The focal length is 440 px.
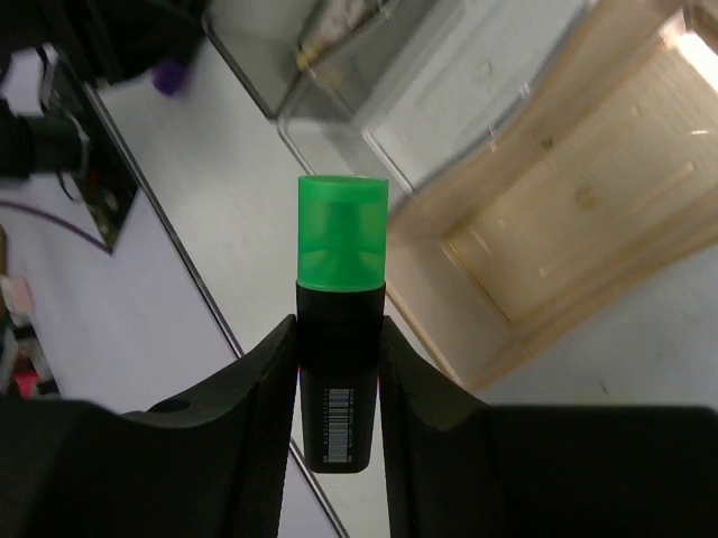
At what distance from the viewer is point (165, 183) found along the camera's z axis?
0.414 m

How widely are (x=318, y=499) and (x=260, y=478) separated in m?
0.331

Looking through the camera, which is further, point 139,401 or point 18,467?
point 139,401

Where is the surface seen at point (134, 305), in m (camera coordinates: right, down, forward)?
(-0.258, 0.034, 0.500)

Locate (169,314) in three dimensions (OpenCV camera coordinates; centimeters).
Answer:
(-19.6, 4.0, 45.3)

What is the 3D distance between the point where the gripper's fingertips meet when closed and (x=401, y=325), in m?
0.140

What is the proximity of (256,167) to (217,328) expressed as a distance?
0.159m

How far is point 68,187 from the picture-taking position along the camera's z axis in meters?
0.535

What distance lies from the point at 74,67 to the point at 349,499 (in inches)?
14.32

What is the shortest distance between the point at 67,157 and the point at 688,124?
51.7 cm

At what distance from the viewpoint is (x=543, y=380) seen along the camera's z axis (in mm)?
233

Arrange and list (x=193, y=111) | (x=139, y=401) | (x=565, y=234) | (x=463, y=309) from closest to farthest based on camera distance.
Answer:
(x=565, y=234)
(x=463, y=309)
(x=193, y=111)
(x=139, y=401)

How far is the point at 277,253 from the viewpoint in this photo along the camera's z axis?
1.111 ft

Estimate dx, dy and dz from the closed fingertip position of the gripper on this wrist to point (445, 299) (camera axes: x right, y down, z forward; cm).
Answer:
(5.7, -0.2, 10.9)

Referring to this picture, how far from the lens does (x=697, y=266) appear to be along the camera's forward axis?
183 millimetres

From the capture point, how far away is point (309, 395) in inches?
5.38

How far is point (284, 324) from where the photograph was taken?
0.134 meters

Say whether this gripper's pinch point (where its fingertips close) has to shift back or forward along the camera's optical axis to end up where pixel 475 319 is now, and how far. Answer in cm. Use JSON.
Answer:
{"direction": "forward", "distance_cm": 10.1}

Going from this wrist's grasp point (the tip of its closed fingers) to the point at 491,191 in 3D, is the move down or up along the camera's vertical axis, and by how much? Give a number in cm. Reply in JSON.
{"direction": "up", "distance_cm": 6.1}

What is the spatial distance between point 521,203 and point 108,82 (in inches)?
11.08

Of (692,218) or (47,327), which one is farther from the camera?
(47,327)

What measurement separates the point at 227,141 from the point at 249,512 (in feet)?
1.067

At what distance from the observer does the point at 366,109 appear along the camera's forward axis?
0.265 metres

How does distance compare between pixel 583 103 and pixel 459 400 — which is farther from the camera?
pixel 583 103

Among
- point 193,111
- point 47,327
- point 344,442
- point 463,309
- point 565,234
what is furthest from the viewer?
point 47,327

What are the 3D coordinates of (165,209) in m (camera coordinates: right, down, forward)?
(-0.187, -0.065, 0.423)

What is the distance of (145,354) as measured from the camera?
511mm
